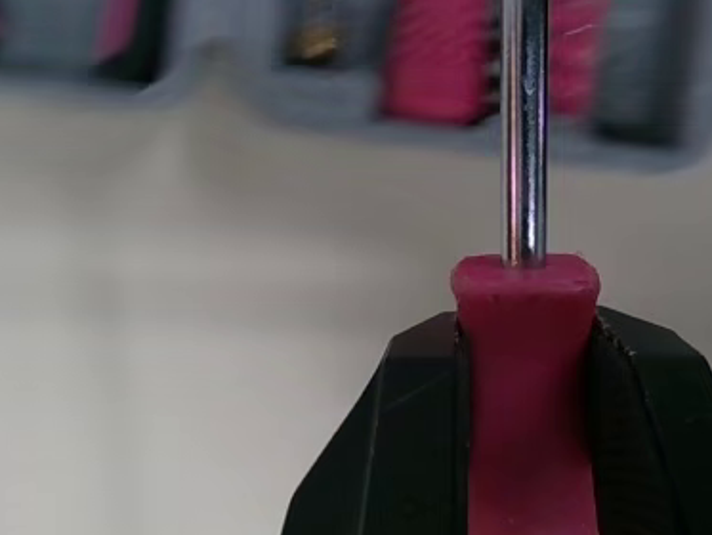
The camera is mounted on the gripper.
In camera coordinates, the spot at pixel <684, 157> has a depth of 17.8 centimeters.
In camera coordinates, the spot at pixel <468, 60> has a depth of 18.2 centimeters.
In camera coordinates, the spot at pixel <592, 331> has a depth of 8.7 centimeters.
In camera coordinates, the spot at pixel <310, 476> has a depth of 7.0 centimeters.
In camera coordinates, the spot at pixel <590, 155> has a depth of 17.9 centimeters.
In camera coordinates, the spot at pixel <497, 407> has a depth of 8.9 centimeters.
